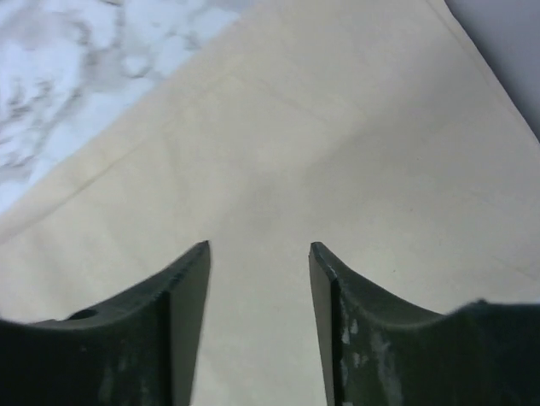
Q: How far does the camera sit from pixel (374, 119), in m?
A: 0.266 meters
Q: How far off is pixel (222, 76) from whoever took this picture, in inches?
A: 10.9 inches
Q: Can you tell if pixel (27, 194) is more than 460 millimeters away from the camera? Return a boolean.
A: false
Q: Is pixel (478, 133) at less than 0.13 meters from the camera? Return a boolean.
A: false
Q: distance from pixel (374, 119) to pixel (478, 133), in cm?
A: 8.1 centimeters
